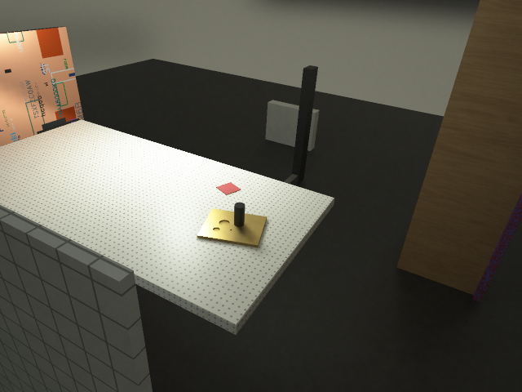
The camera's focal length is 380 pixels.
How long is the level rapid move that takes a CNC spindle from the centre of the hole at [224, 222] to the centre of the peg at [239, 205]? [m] 0.041 metres
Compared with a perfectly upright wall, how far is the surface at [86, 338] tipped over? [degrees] 0 degrees
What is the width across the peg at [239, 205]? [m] 0.029 metres
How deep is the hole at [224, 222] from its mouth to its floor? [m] 0.005 metres
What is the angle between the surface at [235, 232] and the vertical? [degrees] 90 degrees
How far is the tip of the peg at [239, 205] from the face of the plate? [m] 0.061 metres
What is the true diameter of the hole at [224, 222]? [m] 0.029 metres
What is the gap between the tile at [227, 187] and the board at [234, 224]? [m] 0.094 metres
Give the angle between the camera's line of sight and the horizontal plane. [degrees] 31 degrees
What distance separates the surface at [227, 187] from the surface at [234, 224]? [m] 0.215 metres
